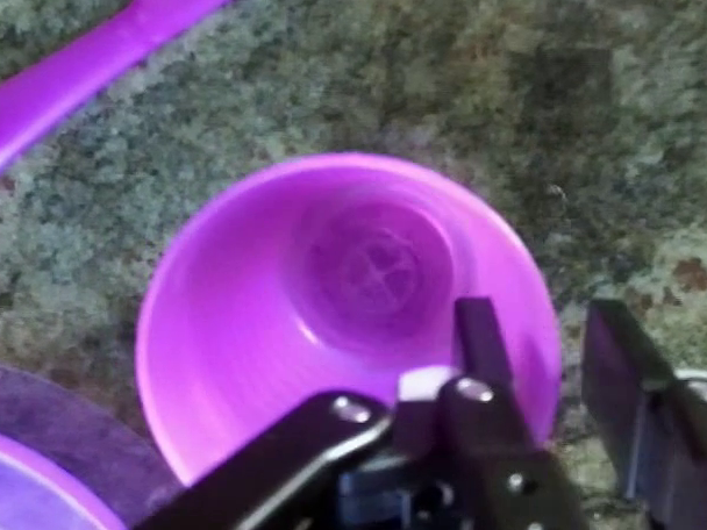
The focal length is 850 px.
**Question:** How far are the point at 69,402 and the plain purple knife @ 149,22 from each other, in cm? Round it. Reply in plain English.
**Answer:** That's roughly 11 centimeters.

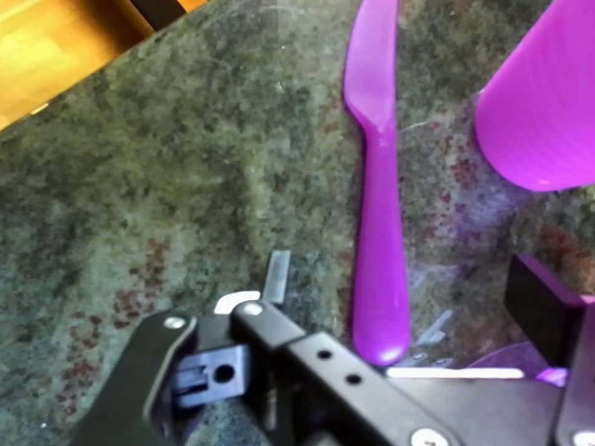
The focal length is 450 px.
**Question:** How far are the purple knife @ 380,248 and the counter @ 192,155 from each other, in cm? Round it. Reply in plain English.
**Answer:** That's roughly 8 centimeters.

